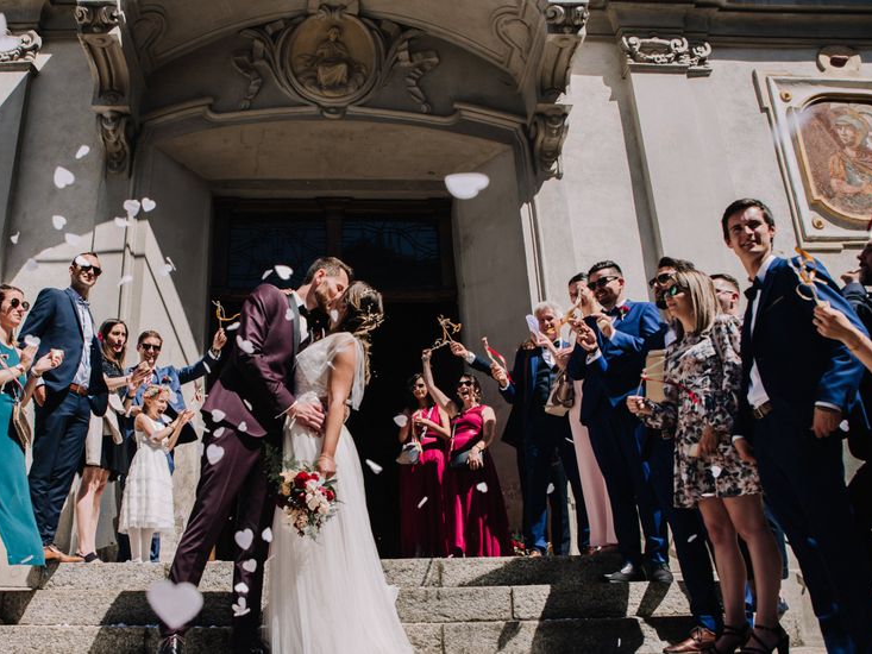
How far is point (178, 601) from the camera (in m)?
3.844
